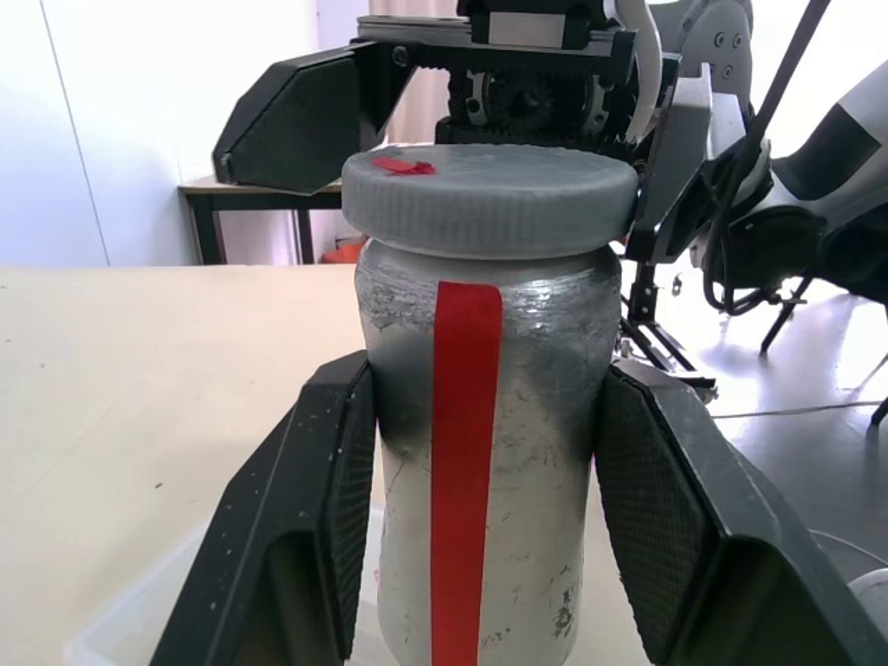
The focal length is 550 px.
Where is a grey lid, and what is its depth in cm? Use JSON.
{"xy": [497, 201], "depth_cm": 6.9}
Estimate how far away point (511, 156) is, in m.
0.095
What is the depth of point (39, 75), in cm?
87.2
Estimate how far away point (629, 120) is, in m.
0.140
